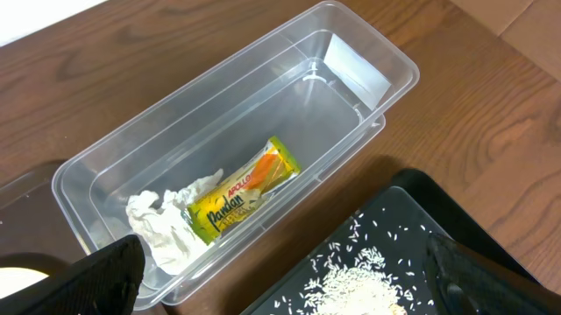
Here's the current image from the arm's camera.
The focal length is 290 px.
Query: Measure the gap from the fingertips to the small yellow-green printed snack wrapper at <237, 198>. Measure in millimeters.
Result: ~214 millimeters
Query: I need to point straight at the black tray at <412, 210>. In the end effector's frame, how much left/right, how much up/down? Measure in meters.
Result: 0.15 meters to the right / 0.12 meters down
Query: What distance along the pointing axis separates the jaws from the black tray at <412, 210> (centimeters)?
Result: ~20 centimeters
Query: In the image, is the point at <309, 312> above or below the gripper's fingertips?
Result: below
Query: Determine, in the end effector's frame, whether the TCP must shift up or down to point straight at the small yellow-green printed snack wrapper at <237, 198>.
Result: down
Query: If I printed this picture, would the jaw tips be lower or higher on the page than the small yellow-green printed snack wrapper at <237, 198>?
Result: lower
